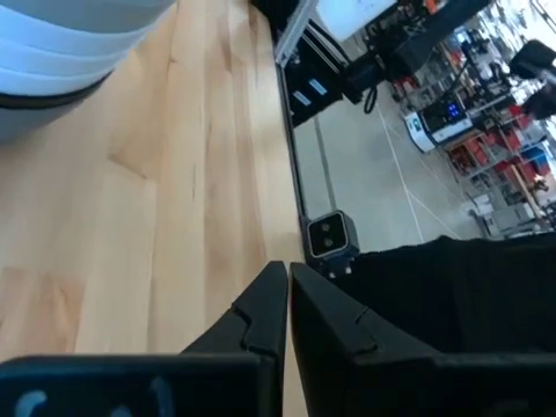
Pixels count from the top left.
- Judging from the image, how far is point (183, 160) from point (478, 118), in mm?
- about 3942 millimetres
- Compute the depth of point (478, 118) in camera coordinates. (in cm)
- about 364 centimetres
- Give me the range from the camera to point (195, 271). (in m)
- about 0.28 metres
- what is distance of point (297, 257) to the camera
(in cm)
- about 41 centimetres
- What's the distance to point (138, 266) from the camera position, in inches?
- about 10 inches
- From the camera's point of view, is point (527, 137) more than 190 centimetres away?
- yes
